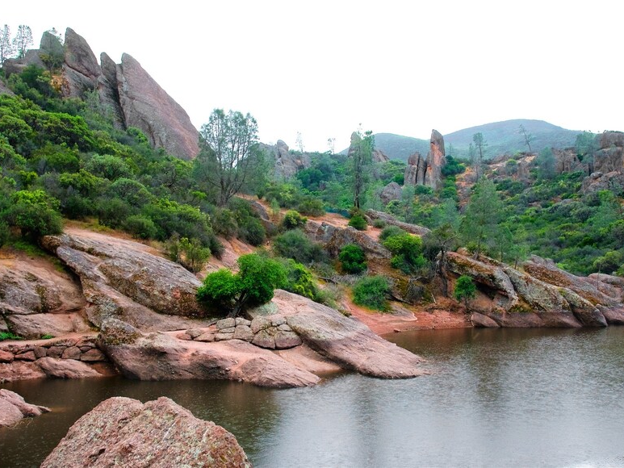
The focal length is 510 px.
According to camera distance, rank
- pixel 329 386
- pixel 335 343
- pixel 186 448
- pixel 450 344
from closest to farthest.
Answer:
1. pixel 186 448
2. pixel 329 386
3. pixel 335 343
4. pixel 450 344

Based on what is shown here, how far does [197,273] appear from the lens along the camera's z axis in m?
31.4

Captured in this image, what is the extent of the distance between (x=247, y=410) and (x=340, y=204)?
62.1 meters

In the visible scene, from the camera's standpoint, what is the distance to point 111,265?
2680 centimetres

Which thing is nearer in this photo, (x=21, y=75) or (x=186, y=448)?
(x=186, y=448)

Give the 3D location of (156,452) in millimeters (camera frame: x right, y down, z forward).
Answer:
(-2665, 3733, 8718)

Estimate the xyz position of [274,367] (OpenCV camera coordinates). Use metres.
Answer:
(-1.59, 5.72, 21.87)

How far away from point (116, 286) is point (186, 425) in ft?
62.2

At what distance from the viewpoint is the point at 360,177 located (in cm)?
6276

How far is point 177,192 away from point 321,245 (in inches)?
617

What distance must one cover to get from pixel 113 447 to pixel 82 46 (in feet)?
213

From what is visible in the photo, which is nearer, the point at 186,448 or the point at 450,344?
the point at 186,448

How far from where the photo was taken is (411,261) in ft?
163

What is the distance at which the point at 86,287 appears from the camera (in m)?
25.5

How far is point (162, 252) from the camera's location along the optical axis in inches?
1235

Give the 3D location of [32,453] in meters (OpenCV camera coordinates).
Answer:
(-7.18, 5.63, 13.07)

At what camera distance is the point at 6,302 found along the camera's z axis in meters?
23.0

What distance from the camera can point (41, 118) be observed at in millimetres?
44376

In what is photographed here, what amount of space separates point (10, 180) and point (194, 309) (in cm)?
1375

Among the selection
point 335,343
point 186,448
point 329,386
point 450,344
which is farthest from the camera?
point 450,344

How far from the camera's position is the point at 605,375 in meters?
23.2

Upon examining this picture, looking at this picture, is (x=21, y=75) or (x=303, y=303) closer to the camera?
(x=303, y=303)

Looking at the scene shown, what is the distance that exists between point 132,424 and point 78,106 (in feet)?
170
